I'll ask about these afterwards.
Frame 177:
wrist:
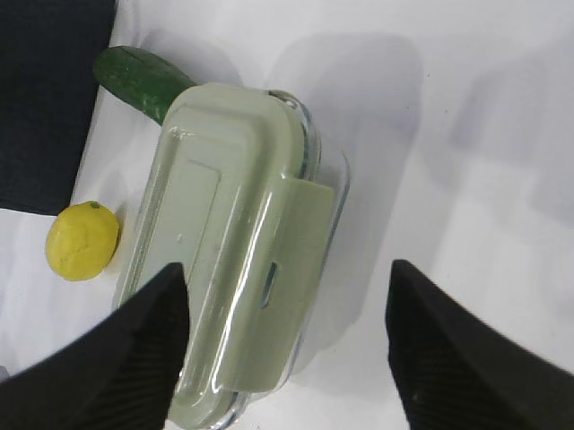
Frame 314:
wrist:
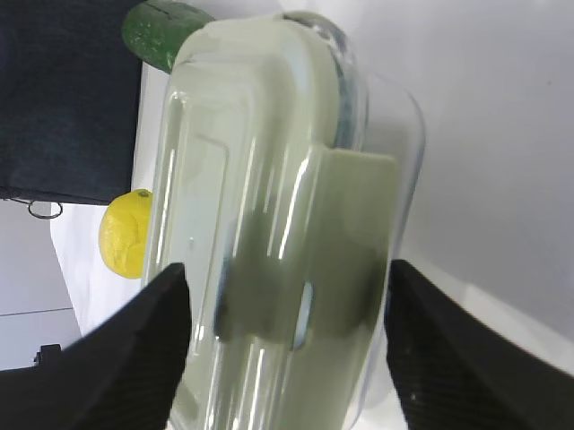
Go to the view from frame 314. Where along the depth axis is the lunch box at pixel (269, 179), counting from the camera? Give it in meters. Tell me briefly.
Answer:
Around 0.110 meters.
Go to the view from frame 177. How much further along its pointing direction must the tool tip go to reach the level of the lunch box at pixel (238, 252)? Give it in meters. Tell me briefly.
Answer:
0.048 meters more.
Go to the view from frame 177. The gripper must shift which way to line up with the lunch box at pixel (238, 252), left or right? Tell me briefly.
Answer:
Left, no doubt.
